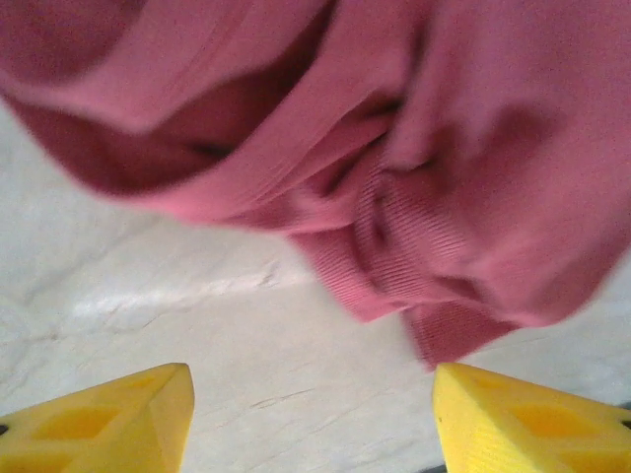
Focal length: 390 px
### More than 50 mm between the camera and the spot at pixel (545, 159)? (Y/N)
Y

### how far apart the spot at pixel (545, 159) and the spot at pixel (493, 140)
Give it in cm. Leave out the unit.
1.7

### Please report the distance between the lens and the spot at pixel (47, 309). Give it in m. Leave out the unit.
0.147

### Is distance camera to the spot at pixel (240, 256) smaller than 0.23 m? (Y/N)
Y

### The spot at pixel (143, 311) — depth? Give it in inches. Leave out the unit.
6.3

